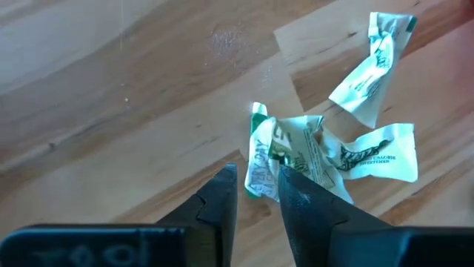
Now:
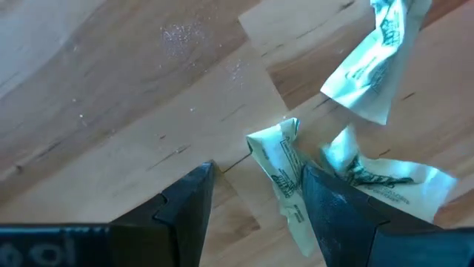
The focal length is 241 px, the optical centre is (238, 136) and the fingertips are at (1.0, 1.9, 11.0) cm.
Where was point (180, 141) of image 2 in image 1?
[214, 131]
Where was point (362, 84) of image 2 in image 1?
[362, 94]
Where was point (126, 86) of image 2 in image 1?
[173, 77]
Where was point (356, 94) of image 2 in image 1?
[357, 102]
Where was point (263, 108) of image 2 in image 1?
[284, 108]
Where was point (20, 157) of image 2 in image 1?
[55, 135]
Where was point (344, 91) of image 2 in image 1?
[348, 99]
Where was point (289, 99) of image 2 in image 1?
[305, 103]
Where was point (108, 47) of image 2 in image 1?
[163, 40]
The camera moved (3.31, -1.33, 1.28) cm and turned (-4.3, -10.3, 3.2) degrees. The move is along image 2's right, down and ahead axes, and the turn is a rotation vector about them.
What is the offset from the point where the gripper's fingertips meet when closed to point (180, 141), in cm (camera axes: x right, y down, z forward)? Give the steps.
In image 1: (214, 131)
Lens distortion: small
Corrected for the turn = (214, 131) rotated by (4.3, 10.3, -3.2) degrees = (257, 113)
Disparity in x = 257 - 180 = 77 px
Pixels from centre = 257 - 238 = 19 px
Depth = (focal length × move right - pixels from centre × move ahead) / disparity = (241 × 3.31 - 19 × 1.28) / 77 = (797.71 - 24.32) / 77 = 773.39 / 77 = 10.0 cm
Right of the camera = (x - centre x) × depth / focal length = (180 - 238) × 10.0 / 241 = -2.4 cm
Down from the camera = (y - centre y) × depth / focal length = (141 - 136) × 10.0 / 241 = 0.2 cm
Offset = (right, down, depth) - fingertips = (-2.4, 0.2, 10.0) - (1.0, 1.9, 11.0) = (-3.4, -1.7, -1.0) cm
Is that point where the fingertips would close? no
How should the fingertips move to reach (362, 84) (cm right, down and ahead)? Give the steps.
In image 1: (362, 94)
Lens distortion: small
Corrected for the turn = (362, 94) rotated by (4.3, 10.3, -3.2) degrees = (423, 59)
Disparity in x = 423 - 362 = 61 px
Pixels from centre = 423 - 238 = 185 px
Depth = (focal length × move right - pixels from centre × move ahead) / disparity = (241 × 3.31 - 185 × 1.28) / 61 = (797.71 - 236.8) / 61 = 560.91 / 61 = 9.2 cm
Right of the camera = (x - centre x) × depth / focal length = (362 - 238) × 9.2 / 241 = 4.7 cm
Down from the camera = (y - centre y) × depth / focal length = (84 - 136) × 9.2 / 241 = -2.0 cm
Offset = (right, down, depth) - fingertips = (4.7, -2.0, 9.2) - (1.0, 1.9, 11.0) = (3.7, -3.9, -1.8) cm
Is that point where the fingertips would close? no
